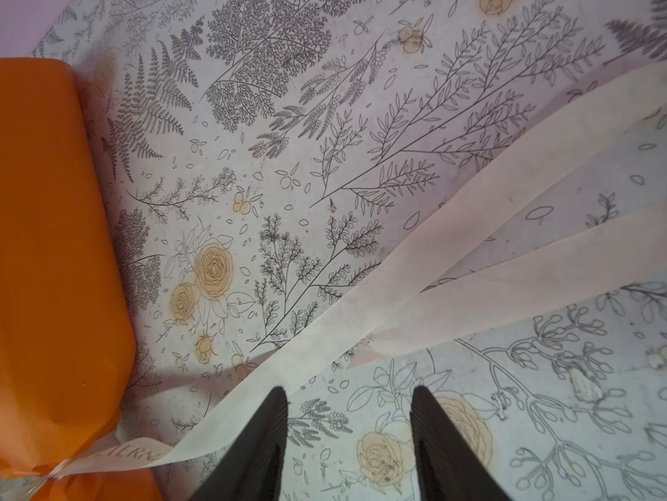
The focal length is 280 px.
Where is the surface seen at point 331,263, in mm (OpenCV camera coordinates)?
(-1, 7, 172)

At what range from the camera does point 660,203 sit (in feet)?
0.344

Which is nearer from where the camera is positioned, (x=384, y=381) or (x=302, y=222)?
(x=384, y=381)

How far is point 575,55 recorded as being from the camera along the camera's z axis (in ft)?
0.389

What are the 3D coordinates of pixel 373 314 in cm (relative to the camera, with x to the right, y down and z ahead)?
(2.3, 3.4, 15.9)

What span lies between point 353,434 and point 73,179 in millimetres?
293

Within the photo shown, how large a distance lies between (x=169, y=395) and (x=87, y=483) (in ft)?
0.203

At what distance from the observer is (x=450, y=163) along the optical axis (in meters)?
0.142

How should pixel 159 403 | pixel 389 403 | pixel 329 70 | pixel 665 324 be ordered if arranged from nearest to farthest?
pixel 665 324 < pixel 389 403 < pixel 329 70 < pixel 159 403

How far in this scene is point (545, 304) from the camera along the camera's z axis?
0.401 feet

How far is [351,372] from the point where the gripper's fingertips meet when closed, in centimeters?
7.2

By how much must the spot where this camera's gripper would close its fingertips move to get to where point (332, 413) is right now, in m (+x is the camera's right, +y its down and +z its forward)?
(-0.005, 0.042, 0.074)

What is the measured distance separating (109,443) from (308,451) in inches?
6.53

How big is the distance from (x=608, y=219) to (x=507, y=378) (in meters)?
0.079

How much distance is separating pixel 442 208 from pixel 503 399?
0.090m

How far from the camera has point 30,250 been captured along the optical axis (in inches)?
8.50

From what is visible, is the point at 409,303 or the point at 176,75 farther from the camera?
the point at 176,75

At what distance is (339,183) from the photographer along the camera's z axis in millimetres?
171

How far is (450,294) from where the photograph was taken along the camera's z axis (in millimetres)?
141

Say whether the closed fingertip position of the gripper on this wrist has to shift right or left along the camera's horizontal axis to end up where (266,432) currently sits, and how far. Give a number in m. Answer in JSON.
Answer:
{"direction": "left", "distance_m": 0.022}

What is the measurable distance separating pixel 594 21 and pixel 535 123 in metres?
0.046

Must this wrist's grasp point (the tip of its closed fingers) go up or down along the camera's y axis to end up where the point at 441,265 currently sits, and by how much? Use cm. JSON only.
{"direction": "up", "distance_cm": 4.1}

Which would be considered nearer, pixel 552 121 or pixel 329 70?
pixel 552 121

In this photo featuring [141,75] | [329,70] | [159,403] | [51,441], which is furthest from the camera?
[141,75]

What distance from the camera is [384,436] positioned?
15.5 cm

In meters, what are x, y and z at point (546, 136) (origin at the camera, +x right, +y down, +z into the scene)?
(0.099, -0.049, 0.123)

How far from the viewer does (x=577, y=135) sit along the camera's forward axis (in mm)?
118
